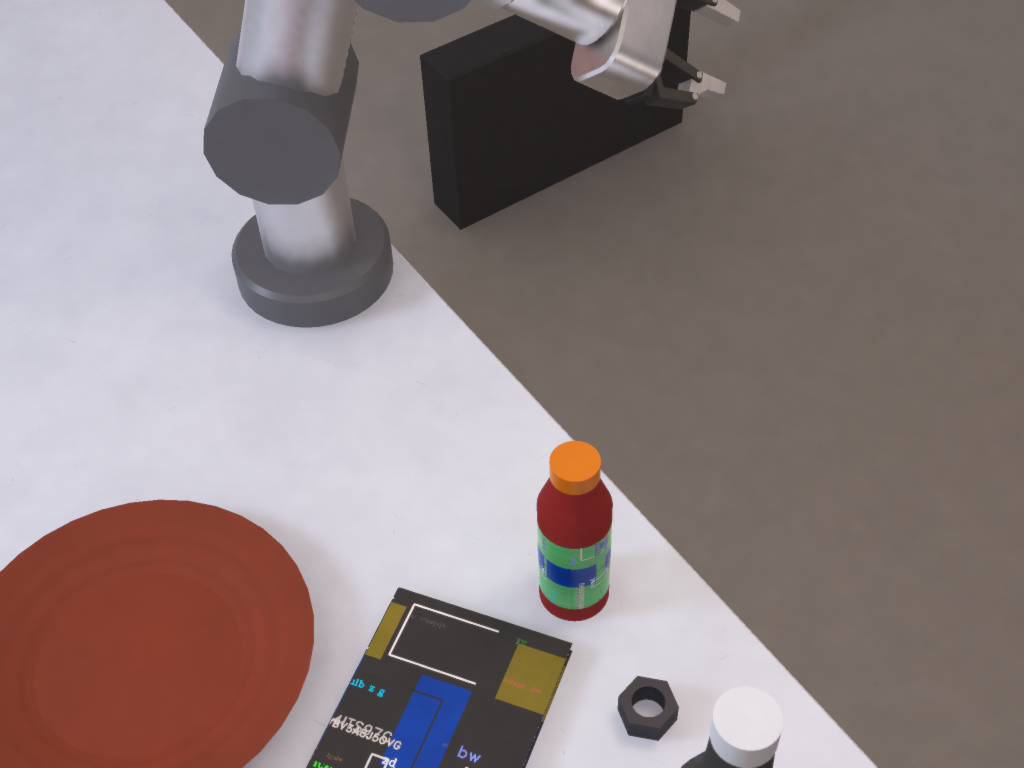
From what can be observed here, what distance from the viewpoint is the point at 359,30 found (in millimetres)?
2515

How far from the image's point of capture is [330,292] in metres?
1.038

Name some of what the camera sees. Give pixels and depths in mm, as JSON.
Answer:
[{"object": "bottle", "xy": [574, 534], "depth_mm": 810}, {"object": "nut", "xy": [652, 693], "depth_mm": 840}]

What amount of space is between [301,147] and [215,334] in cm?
19.7

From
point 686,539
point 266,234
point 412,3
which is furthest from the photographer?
point 686,539

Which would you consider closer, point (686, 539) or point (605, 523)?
point (605, 523)

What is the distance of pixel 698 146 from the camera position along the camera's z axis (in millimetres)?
2271

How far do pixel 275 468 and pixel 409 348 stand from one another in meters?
0.145

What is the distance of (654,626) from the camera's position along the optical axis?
2.889 ft

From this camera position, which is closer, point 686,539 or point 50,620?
point 50,620

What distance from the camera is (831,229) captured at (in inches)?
83.92

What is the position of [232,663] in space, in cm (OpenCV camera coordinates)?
(-17.8, 17.8, 86.8)

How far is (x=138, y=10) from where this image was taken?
135.0 centimetres

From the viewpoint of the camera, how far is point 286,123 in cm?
91.9

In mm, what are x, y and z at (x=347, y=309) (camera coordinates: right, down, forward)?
(-127, -58, 1054)

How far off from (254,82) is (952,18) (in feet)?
6.240

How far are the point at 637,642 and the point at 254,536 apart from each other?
26.4cm

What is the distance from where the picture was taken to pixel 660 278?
207.3 cm
